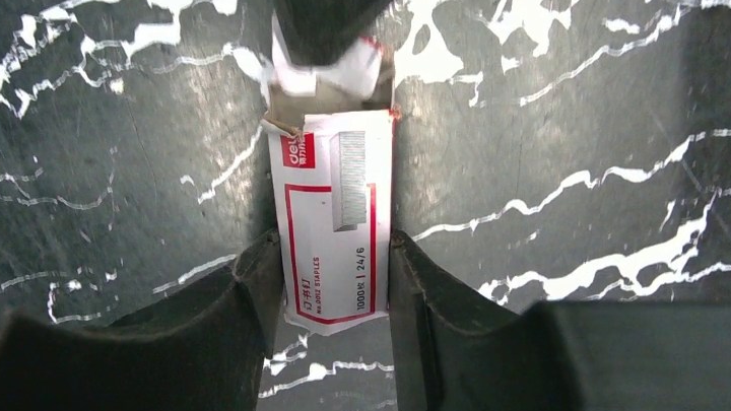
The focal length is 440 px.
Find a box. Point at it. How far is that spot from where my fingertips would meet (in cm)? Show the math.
Where the fingertips would meet: at (333, 239), depth ≈ 14.9 cm
Box: at (328, 124), depth ≈ 11.4 cm
Forward = object depth - fingertip depth = 11.4 - 14.9 = -3.5 cm
Right of the fingertips ≈ 0.0 cm
Down from the fingertips ≈ -3.4 cm
Distance = √(forward² + right² + down²) = √((-3.5)² + 0.0² + (-3.4)²) = 4.9 cm
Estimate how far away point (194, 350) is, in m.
0.06
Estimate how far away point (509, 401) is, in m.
0.04
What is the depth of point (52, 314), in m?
0.16
